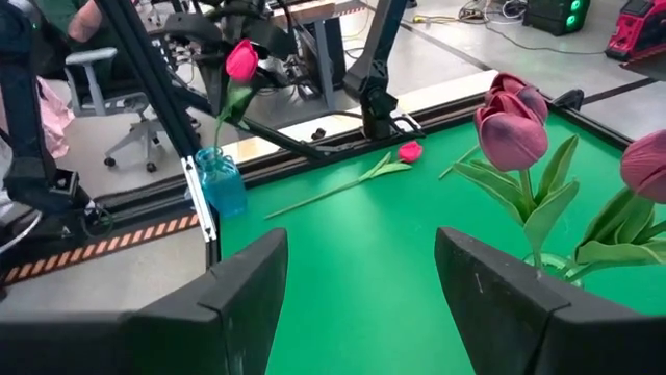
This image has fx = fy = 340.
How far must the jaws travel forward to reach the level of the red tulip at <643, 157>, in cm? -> 4.4 cm.
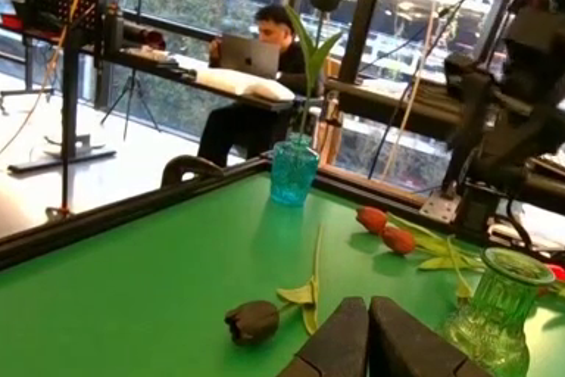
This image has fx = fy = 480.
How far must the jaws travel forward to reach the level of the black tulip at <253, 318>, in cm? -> 24.8 cm.
